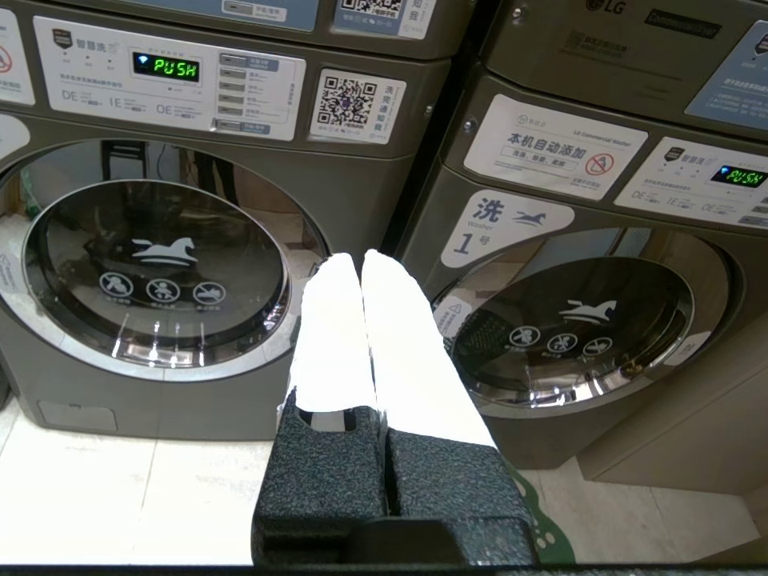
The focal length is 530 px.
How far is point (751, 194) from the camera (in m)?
0.676
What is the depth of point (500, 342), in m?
0.955
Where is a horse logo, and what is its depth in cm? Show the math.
Location: (593, 314)
Edge pixels: (559, 312), (610, 312)
Apparent size = 610 − 559 = 51 px
Actual size ≈ 9.0 cm
Depth = focal length × actual size / apparent size = 530 × 9.0 / 51 = 93.5 cm
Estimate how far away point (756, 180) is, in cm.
66.1
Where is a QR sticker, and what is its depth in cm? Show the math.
Location: (358, 98)
Edge pixels: (317, 100), (395, 114)
Apparent size = √((395 − 317)² + (114 − 100)²) = 79 px
Actual size ≈ 9.6 cm
Depth = focal length × actual size / apparent size = 530 × 9.6 / 79 = 64.4 cm
